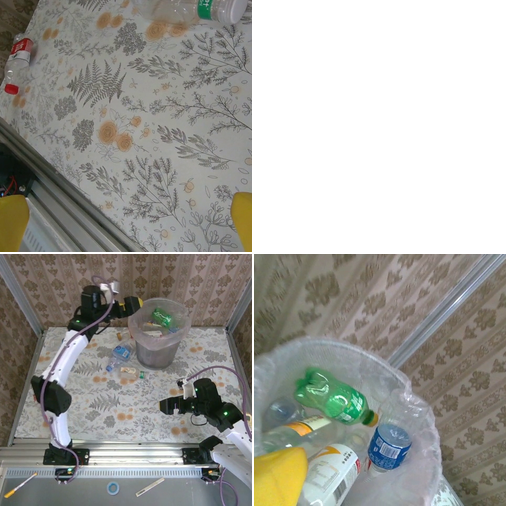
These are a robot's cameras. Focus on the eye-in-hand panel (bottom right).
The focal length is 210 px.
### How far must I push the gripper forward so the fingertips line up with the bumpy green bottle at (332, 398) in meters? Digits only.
0.20

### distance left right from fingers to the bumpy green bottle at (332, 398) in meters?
left: 0.11

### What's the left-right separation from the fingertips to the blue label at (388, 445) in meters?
left: 0.03

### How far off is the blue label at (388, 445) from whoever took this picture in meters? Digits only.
0.31

